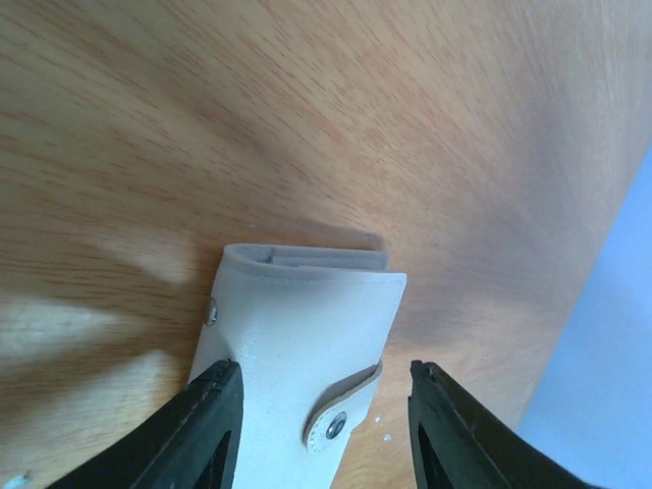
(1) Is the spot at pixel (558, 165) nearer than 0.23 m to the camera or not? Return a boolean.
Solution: false
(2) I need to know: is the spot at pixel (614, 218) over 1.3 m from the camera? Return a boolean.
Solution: false
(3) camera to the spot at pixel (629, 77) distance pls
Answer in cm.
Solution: approximately 35.9 cm
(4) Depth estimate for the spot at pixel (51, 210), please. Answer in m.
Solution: approximately 0.070 m
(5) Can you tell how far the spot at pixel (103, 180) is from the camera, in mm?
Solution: approximately 75 mm
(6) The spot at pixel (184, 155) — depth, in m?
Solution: approximately 0.085 m
